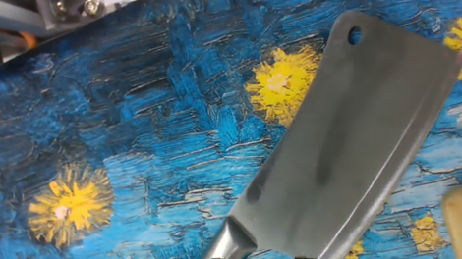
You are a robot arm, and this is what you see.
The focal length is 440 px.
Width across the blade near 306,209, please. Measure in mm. Probably around 79 mm.
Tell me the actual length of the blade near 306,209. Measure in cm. Roughly 16.5 cm at its longest.
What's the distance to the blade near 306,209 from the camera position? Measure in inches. About 11.6 in from the camera.
